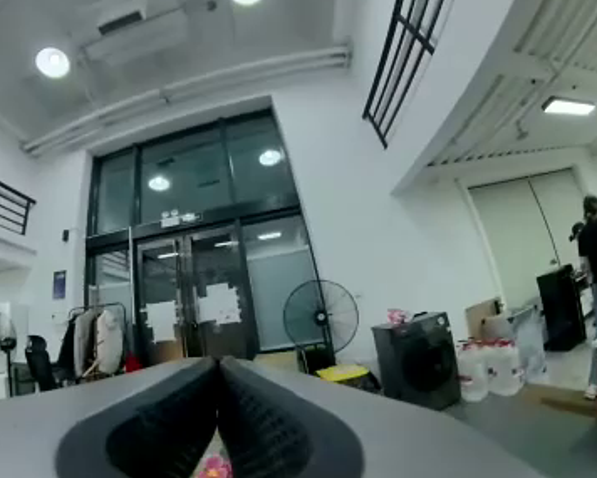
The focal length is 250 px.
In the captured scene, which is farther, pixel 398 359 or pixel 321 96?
pixel 321 96

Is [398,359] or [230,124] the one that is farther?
[230,124]

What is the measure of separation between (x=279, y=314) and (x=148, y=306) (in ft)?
6.833

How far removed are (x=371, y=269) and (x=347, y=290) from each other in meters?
0.535

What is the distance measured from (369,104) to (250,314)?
3857mm

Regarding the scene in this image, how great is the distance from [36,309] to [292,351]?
463.8 cm

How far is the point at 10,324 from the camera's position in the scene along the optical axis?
2.523m

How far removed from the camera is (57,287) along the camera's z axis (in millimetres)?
3118

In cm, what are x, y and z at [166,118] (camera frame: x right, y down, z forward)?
(-244.3, -241.6, 422.0)

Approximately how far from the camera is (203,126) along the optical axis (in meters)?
4.667

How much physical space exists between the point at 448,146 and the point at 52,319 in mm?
6997

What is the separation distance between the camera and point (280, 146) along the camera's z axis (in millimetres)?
4563

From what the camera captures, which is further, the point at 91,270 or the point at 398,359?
the point at 91,270

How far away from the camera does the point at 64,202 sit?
11.838 ft

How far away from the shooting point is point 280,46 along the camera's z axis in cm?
436.1

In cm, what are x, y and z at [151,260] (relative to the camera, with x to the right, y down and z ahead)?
(-239.0, 37.6, 371.6)

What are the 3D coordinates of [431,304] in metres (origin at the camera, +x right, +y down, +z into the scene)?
(1.902, 0.892, 3.566)

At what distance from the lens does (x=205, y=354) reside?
336.9cm

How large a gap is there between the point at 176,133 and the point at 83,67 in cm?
243.6

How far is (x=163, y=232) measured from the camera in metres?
3.830

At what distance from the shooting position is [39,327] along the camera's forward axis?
285.9 cm
